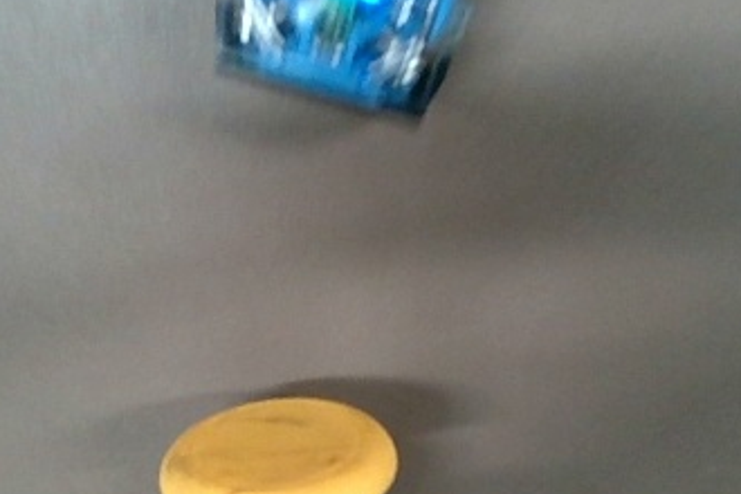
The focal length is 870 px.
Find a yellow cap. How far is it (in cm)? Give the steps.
Pixel: (275, 474)
Opposite edges: (160, 473), (394, 473)
Size in pixels = 394 - 160 = 234 px
True size ≈ 3.9 cm
Depth = focal length * true size / size in pixels = 870 * 3.9 / 234 = 14.5 cm
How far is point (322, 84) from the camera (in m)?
0.128
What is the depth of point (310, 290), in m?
0.168
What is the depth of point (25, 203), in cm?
16.4
